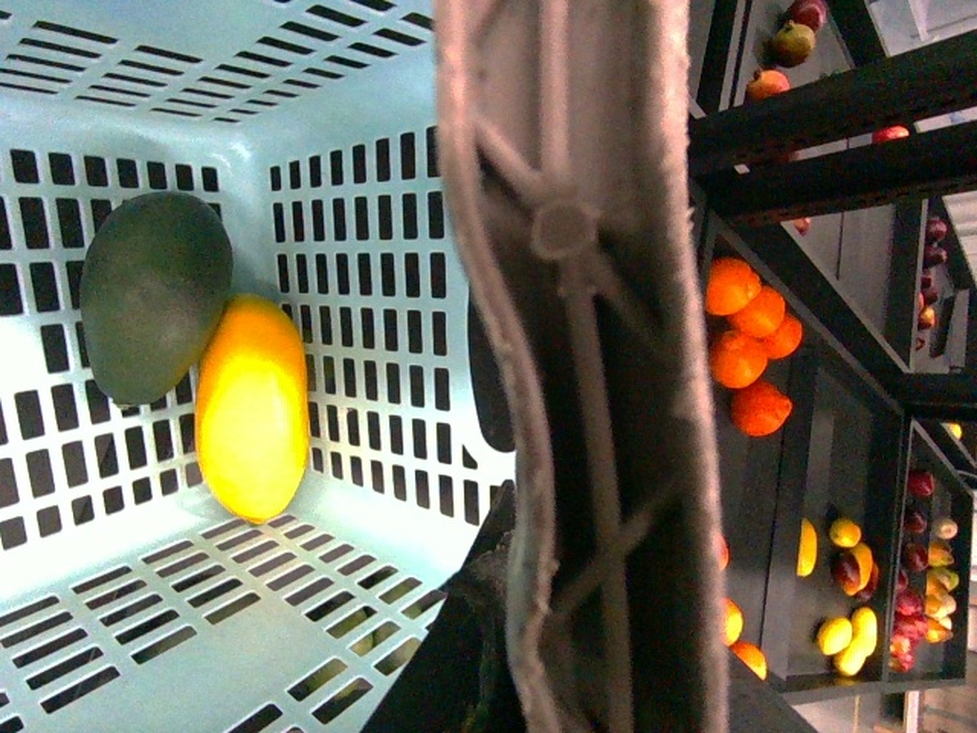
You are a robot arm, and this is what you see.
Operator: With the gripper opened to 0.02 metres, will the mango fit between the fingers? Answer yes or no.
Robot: no
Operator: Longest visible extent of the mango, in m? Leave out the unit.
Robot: 0.116
